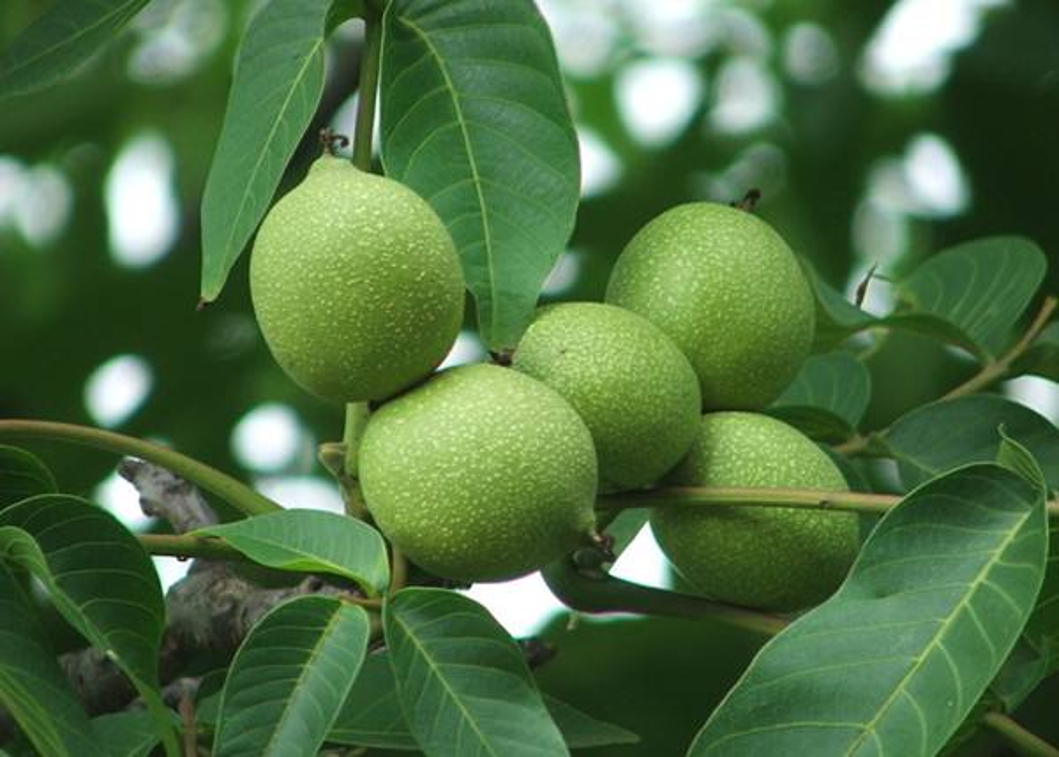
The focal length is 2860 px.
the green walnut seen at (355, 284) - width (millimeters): 43
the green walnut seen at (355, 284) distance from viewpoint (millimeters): 590
